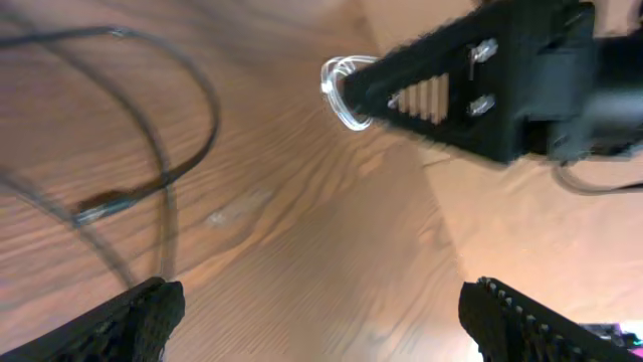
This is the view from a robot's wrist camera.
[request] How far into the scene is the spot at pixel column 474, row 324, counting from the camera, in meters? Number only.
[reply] 0.10
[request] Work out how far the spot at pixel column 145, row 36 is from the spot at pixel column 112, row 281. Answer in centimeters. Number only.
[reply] 21
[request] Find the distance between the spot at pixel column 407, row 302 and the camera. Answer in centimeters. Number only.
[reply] 53
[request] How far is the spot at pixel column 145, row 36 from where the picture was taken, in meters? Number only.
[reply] 0.29
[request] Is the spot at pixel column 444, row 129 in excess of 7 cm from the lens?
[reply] Yes.
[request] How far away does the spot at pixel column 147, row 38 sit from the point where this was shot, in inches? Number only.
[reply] 12
